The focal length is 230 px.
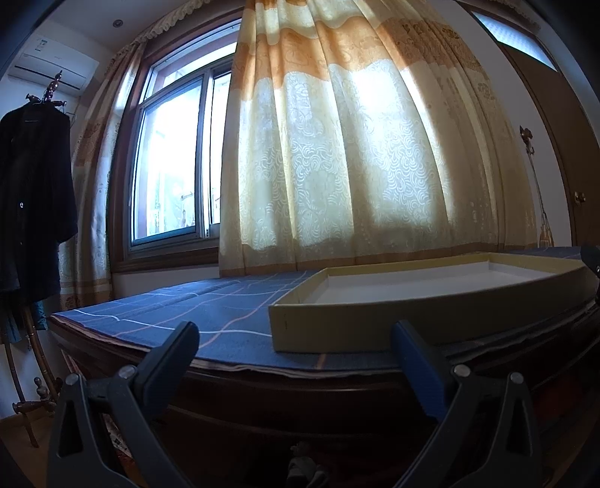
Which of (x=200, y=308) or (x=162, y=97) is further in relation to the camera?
(x=162, y=97)

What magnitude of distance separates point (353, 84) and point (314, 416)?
84.8cm

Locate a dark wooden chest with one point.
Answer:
(300, 398)

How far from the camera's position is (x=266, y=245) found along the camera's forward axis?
0.722m

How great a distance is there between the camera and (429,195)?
57.6cm

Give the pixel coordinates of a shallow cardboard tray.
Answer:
(413, 319)

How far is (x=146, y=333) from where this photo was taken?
174 millimetres

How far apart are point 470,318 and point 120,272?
1.344m

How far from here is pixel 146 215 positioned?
1032 mm

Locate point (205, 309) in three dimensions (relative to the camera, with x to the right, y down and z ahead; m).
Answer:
(-0.113, 0.068, 0.273)

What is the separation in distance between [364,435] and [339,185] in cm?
64.0

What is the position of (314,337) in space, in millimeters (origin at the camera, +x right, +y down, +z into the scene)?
(12, 47, 128)

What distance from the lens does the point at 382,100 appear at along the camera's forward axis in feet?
1.904

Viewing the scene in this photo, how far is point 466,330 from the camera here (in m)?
0.104

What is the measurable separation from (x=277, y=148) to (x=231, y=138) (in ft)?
0.603

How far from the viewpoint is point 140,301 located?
1.151ft

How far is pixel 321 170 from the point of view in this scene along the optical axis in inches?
25.73

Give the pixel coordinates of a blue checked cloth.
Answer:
[210,312]

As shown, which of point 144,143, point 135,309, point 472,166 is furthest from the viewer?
point 144,143

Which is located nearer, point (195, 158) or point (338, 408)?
point (338, 408)
